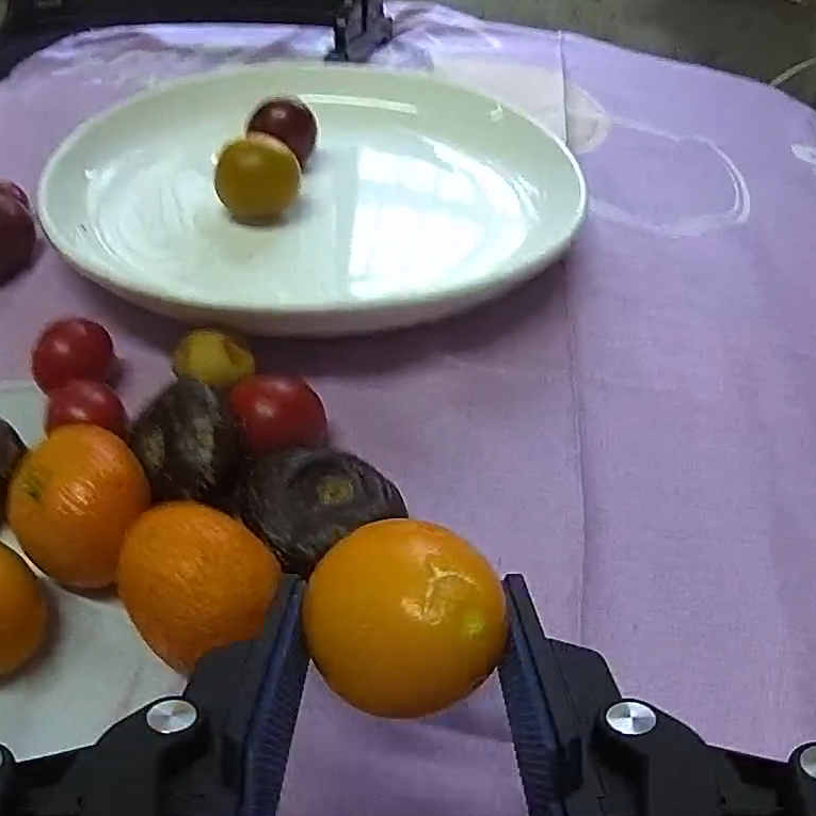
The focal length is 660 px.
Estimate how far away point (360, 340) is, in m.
0.245
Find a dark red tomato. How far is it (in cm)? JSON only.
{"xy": [70, 349], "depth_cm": 19.9}
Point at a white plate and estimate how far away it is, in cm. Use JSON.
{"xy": [438, 194], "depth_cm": 31.3}
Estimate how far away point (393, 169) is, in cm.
32.8
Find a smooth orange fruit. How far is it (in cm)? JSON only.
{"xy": [402, 613], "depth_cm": 9.9}
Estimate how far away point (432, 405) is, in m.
0.225
